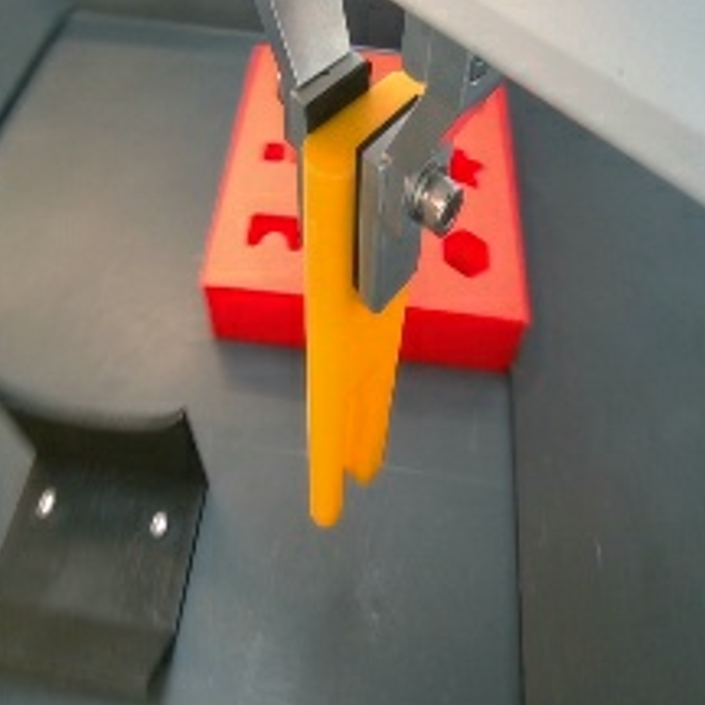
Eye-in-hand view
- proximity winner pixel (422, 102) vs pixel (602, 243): pixel (422, 102)
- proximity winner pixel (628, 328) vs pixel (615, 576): pixel (615, 576)
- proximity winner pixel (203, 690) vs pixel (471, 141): pixel (203, 690)
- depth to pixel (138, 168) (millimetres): 472
